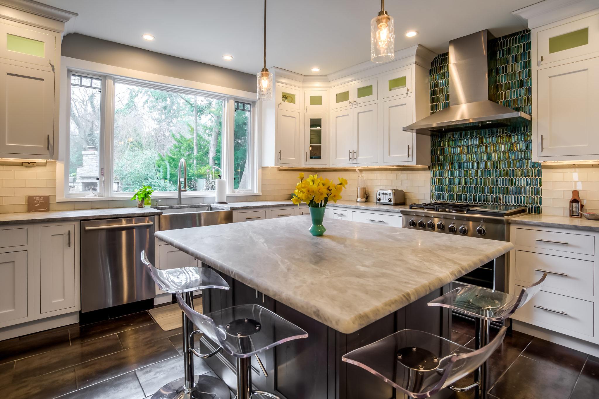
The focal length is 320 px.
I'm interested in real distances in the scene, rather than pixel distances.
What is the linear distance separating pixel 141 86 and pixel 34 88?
1.10 meters

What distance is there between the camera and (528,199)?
304cm

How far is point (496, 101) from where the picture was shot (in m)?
3.22

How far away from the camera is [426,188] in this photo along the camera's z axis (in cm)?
380

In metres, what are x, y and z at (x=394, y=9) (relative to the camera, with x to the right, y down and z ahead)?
(0.81, -1.62, 2.71)

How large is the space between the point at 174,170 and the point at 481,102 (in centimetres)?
346

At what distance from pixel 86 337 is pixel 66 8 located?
2755 millimetres

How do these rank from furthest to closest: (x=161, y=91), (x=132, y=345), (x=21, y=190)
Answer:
(x=161, y=91) → (x=21, y=190) → (x=132, y=345)

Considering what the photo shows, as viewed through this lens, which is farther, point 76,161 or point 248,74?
point 248,74

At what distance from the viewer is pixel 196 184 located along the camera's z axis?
4.04m

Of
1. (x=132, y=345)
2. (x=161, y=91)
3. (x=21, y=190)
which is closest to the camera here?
(x=132, y=345)

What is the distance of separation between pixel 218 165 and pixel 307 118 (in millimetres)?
1417

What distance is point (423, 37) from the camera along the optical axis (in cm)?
326

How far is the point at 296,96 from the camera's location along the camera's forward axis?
14.7 feet

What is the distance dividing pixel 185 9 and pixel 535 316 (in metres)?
3.87

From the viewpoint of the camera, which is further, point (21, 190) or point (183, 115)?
point (183, 115)

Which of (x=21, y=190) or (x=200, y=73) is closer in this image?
(x=21, y=190)

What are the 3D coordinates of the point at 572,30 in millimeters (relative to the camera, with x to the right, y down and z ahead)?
(2213, -1371, 2570)

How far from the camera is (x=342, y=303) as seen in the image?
0.88 m

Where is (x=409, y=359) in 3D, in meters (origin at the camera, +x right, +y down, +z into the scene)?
(0.35, 0.51, 1.00)

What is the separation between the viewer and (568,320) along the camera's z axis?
2396mm

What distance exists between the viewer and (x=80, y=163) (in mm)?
3279

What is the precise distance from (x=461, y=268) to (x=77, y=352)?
264 cm
